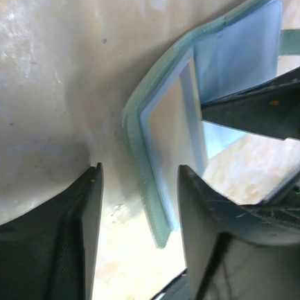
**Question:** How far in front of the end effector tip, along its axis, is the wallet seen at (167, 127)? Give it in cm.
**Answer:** about 1.9 cm

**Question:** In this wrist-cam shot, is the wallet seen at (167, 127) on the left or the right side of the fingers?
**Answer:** right

